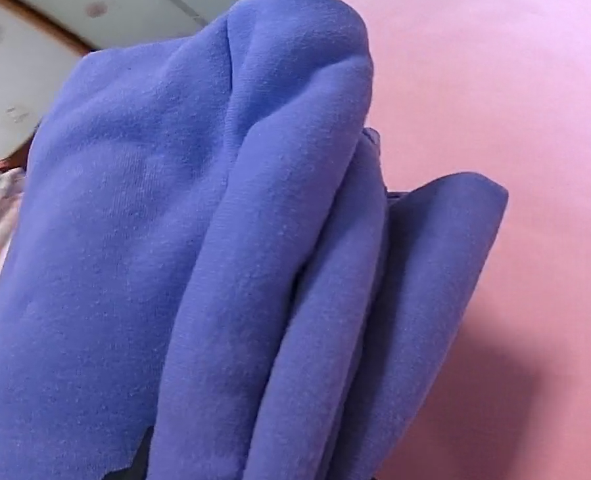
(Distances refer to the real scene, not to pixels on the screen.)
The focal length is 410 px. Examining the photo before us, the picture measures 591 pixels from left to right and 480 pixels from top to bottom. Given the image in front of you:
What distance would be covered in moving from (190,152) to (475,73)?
0.367 meters

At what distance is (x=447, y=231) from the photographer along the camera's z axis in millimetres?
100

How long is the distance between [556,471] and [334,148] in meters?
0.182

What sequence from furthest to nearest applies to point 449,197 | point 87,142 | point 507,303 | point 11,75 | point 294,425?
point 11,75 > point 507,303 > point 87,142 > point 449,197 > point 294,425

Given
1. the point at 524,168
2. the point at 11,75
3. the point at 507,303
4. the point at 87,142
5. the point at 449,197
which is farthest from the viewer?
the point at 11,75

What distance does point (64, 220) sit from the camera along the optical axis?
4.52 inches

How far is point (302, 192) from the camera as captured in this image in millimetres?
87

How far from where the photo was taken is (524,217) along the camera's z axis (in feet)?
0.799

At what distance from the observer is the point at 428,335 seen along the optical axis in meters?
0.090

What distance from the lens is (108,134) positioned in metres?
0.123

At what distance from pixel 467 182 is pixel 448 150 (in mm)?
249

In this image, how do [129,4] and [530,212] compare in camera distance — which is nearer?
[530,212]

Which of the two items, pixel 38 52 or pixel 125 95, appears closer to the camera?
pixel 125 95

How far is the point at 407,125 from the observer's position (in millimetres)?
388

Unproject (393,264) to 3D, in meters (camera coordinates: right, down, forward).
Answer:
(0.025, 0.006, 0.100)

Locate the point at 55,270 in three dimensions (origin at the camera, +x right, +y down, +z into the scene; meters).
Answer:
(-0.073, 0.006, 0.108)

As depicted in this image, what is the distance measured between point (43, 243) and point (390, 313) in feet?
0.355

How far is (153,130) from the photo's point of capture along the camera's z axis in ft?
0.390

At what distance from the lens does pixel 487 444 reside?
0.175 m

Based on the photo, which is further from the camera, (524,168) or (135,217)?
(524,168)

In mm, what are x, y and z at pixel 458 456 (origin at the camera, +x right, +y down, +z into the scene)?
(92, 109, 180)

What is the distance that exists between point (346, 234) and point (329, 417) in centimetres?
4.0

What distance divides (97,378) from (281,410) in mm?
56
